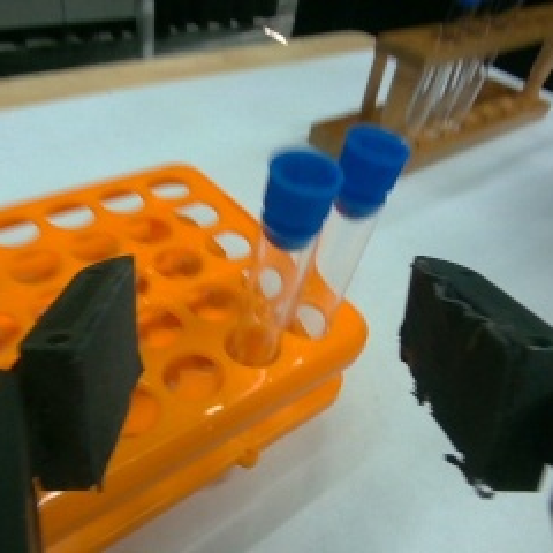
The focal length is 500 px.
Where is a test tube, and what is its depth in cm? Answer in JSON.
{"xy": [305, 173], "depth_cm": 11.2}
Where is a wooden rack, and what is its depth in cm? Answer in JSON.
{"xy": [542, 24], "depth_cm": 35.8}
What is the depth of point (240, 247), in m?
0.202
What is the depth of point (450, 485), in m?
0.184
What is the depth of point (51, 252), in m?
0.181
